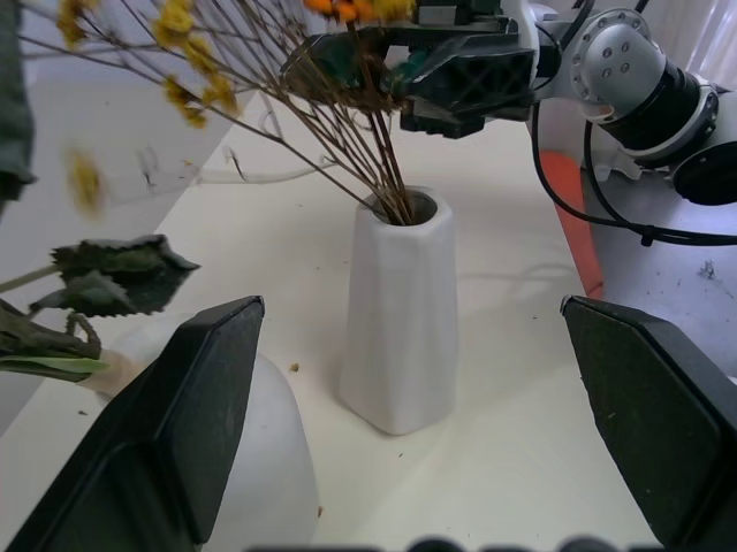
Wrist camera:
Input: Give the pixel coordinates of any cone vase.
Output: (401, 309)
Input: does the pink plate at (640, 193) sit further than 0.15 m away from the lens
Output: I can't spot any pink plate.
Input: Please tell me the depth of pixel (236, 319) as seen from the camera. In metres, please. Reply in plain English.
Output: Somewhere near 0.087 m.
